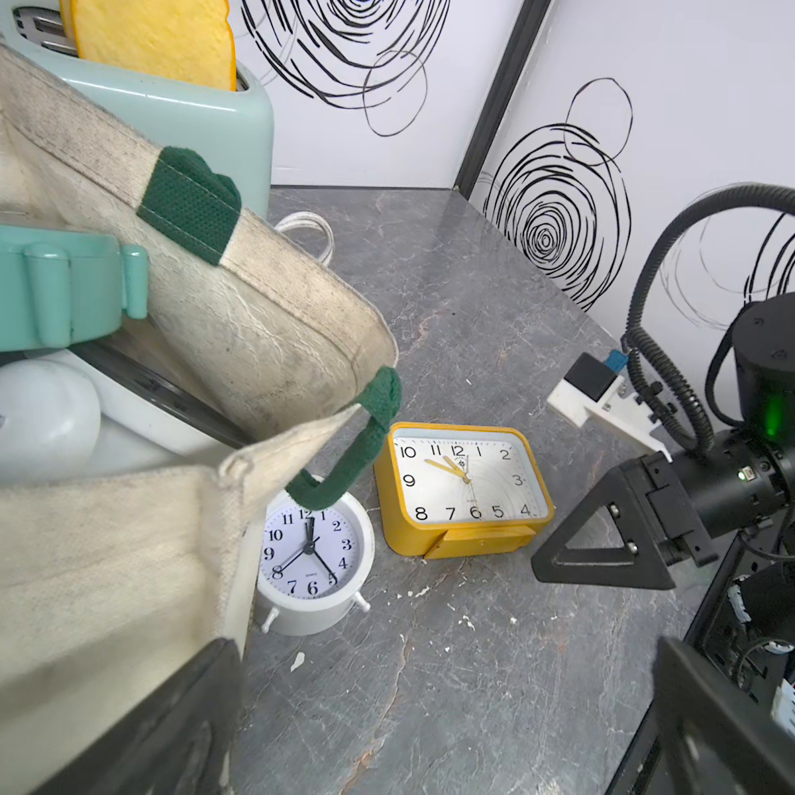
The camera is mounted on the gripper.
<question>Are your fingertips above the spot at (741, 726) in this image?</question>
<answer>yes</answer>
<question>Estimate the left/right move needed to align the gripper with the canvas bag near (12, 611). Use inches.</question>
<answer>left 3.8 inches</answer>
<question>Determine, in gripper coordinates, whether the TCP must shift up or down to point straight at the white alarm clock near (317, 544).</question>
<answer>down</answer>
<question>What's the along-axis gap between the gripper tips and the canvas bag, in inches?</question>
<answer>roughly 0.2 inches</answer>
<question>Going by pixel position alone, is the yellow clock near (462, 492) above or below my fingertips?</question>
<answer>above</answer>
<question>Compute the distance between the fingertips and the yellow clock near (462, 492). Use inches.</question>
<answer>roughly 11.4 inches</answer>
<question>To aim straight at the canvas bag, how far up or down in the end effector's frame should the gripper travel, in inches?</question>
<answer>up 0.2 inches</answer>
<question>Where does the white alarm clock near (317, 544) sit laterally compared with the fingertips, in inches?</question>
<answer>left 3.5 inches</answer>
